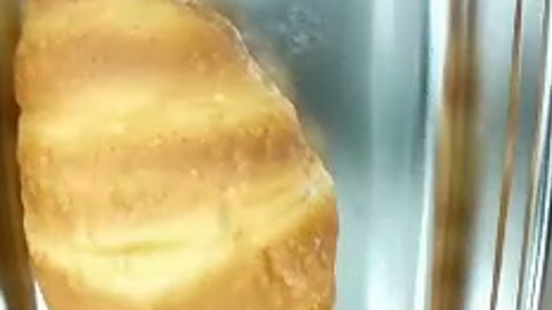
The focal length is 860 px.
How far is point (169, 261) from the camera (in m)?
0.166
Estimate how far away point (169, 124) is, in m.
0.165
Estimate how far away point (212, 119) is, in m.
0.167
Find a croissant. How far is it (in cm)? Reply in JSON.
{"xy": [178, 240], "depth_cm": 16.5}
